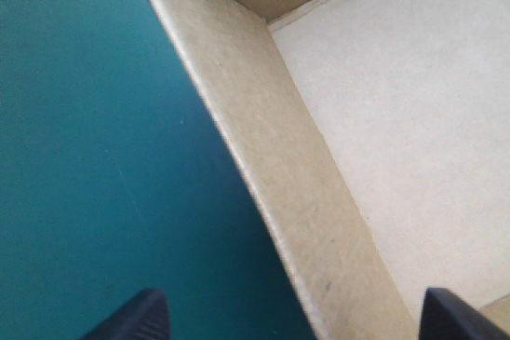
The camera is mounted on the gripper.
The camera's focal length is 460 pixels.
what correction lines the end effector up with the box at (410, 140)? horizontal and vertical
Use a full sentence.
=> Lining the jaws up with the box requires a translation of 5.9 centimeters right and 1.8 centimeters up.
How far away from the viewer does the box sit? Use a full sentence.
=> In camera coordinates, the box has a depth of 23.3 centimeters.
